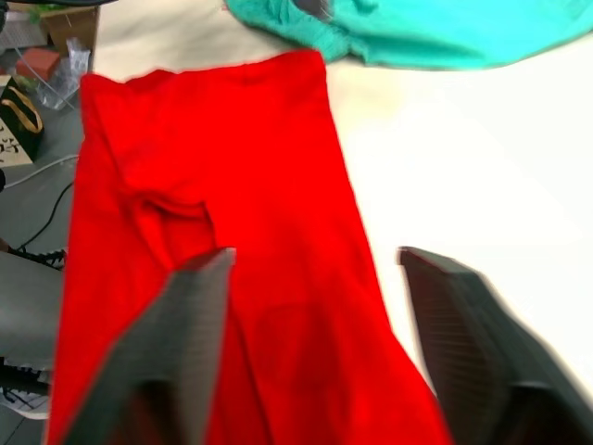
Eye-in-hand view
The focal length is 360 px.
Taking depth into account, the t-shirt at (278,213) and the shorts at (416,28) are 242 mm apart.
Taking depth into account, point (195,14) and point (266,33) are 91 mm apart.
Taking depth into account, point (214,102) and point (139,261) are 137 mm apart.
